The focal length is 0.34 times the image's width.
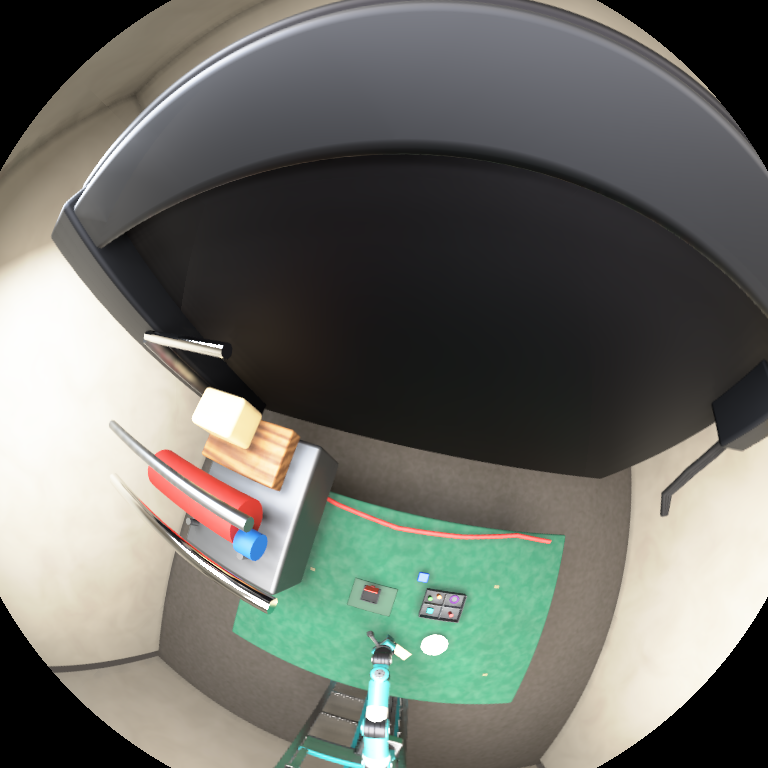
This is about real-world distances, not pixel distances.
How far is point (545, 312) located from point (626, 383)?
1.080 feet

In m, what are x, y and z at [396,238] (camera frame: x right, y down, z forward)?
(0.019, -0.223, 0.363)

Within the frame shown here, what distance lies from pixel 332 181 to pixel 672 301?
1.931 feet

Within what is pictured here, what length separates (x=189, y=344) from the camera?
55.9cm

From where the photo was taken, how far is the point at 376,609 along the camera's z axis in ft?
2.86

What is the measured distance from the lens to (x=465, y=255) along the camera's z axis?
1.165 feet

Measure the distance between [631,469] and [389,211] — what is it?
2.87m

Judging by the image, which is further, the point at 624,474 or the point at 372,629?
the point at 624,474

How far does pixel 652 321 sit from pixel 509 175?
370 millimetres

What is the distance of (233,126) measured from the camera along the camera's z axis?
152 mm

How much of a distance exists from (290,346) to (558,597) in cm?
244.1

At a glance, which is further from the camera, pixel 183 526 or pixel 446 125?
pixel 183 526

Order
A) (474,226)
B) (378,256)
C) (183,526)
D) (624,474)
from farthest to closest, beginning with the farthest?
(183,526)
(624,474)
(378,256)
(474,226)

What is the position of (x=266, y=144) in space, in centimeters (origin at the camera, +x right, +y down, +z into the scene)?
(-12.3, -25.1, 17.6)

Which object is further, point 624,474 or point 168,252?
point 624,474

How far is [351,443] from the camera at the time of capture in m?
2.07

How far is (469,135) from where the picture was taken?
0.14m

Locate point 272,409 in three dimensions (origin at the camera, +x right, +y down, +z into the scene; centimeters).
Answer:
(-63.7, 14.6, 141.8)

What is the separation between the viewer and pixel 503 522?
1641mm

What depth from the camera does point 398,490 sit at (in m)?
1.85

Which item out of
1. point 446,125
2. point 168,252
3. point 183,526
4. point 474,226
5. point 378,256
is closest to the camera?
point 446,125

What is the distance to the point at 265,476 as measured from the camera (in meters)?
0.86

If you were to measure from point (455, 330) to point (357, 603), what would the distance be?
3.871 feet
